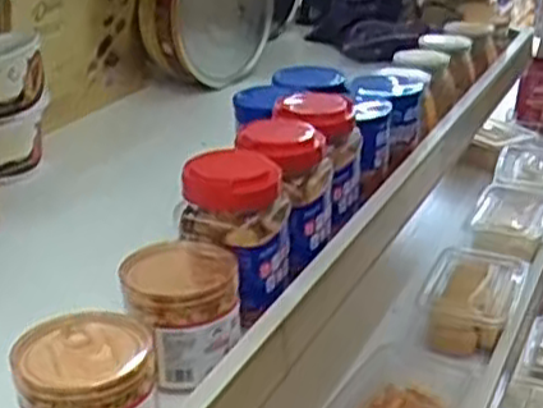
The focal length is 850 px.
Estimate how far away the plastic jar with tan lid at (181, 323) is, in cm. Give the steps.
Edges: (179, 239), (179, 392)
Physical size ≈ 13.5 cm
Apparent size = 392 - 239 = 153 px
Distance = focal length × physical size / apparent size = 850 × 13.5 / 153 = 75.0 cm
